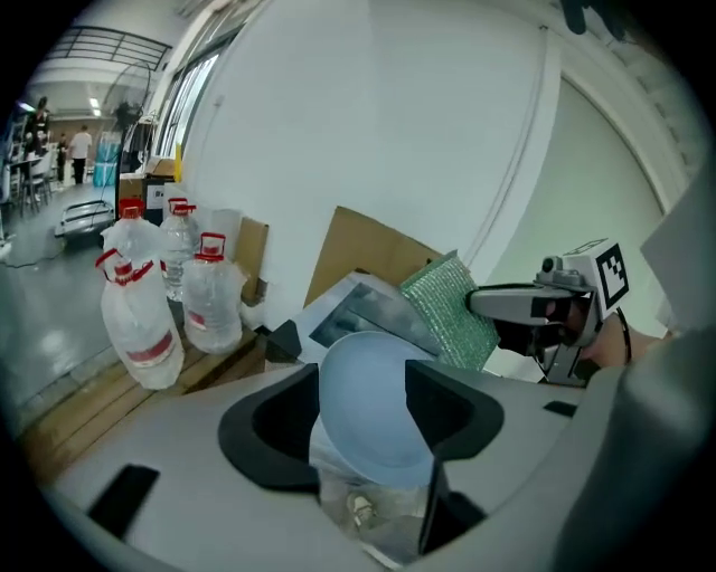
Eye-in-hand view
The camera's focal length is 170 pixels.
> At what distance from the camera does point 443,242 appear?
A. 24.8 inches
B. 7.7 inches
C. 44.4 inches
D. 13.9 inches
A
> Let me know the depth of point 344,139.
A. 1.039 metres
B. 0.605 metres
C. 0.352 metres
B
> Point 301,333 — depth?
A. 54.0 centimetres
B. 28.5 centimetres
B
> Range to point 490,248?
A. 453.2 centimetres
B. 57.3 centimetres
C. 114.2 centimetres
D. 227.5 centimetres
B
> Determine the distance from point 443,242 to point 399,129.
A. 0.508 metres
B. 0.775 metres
A
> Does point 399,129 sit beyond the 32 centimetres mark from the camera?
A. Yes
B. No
A
